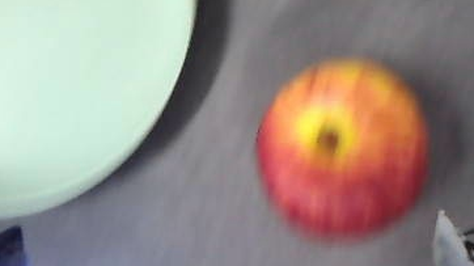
Prompt: If the camera turned toward the apple and badly overshot, from which edge of the view would the apple leave, right or left? Answer in JSON.
Response: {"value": "left"}

Prompt: If you swept your gaze across the photo from one side edge to the other, which edge, left or right, should you start from to reach the apple as early as possible? Answer in JSON.
Response: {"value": "right"}

